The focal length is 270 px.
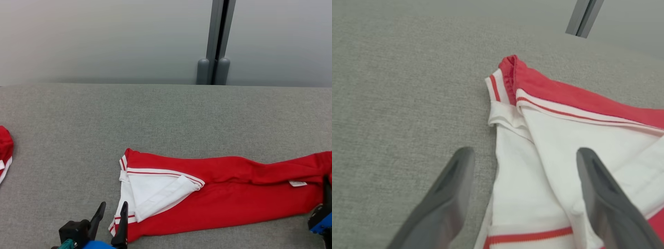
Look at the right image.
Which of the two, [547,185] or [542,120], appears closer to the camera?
[547,185]

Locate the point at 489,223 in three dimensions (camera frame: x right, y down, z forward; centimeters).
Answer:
(-0.5, 5.3, 14.5)

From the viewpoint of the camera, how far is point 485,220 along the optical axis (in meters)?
0.15

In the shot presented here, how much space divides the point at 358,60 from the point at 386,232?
0.484 feet

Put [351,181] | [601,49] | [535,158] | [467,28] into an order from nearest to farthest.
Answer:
[351,181] < [535,158] < [467,28] < [601,49]

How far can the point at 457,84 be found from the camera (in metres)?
0.23

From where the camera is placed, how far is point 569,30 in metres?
0.70

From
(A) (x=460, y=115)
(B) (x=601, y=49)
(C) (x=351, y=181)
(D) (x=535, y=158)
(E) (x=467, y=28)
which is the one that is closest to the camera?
(C) (x=351, y=181)

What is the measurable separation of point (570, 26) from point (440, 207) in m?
0.71

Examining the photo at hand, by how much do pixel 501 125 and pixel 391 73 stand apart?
9.8 centimetres

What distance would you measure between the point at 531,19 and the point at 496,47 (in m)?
0.44

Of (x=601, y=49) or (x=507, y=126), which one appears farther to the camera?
(x=601, y=49)

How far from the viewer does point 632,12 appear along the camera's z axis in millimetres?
673

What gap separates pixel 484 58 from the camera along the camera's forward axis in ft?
0.88

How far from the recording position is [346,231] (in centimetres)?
13.6

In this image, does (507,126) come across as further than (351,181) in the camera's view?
Yes

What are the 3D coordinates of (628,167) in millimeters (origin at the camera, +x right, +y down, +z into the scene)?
(86, 28, 168)

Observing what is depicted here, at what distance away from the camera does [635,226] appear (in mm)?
66

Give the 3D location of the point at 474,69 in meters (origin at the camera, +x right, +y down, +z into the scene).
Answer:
(-0.021, -0.049, 0.251)

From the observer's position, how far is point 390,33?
27.2 cm

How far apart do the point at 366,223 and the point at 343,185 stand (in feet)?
0.08

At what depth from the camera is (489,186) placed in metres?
0.17

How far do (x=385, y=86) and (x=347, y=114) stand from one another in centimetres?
3.7
